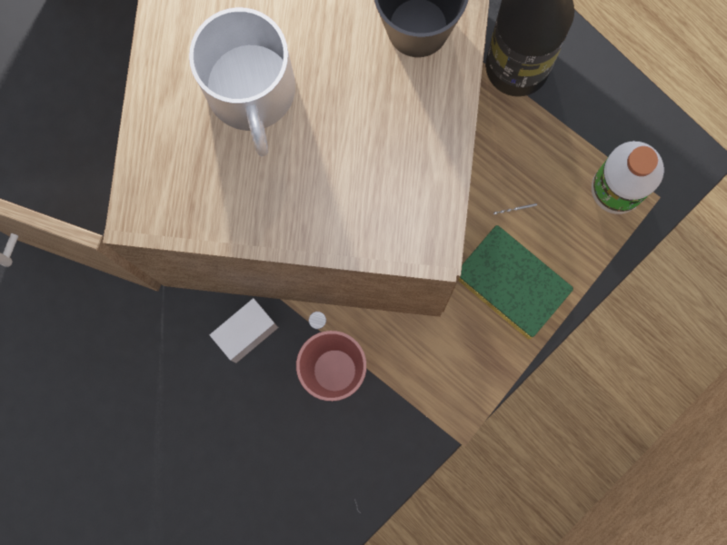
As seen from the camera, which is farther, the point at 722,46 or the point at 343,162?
the point at 722,46

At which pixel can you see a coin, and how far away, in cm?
(317, 320), 140.3 cm

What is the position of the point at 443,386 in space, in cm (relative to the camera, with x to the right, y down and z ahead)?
(9.0, 12.9, 139.2)

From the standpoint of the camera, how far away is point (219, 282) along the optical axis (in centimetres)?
130.9

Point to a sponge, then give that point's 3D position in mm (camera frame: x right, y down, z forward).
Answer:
[513,282], at (168, 12, 1372)

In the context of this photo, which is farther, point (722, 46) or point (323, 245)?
point (722, 46)

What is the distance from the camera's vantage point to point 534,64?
131.7cm

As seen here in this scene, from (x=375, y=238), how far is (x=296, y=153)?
0.11 meters

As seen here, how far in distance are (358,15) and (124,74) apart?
16.54 inches

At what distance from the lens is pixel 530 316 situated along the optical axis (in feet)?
4.48

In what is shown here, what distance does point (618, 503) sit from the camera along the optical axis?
6.258 feet

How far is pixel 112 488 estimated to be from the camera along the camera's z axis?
1.38m

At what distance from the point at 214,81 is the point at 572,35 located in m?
0.51

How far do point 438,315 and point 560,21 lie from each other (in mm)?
358

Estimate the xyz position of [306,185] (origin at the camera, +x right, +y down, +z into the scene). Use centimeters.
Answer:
(-5.1, -7.8, 111.1)

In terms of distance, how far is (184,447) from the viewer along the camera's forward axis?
1.39 meters

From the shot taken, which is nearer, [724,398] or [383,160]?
[383,160]

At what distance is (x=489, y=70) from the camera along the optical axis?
141.7 centimetres

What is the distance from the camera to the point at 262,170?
1.11 meters
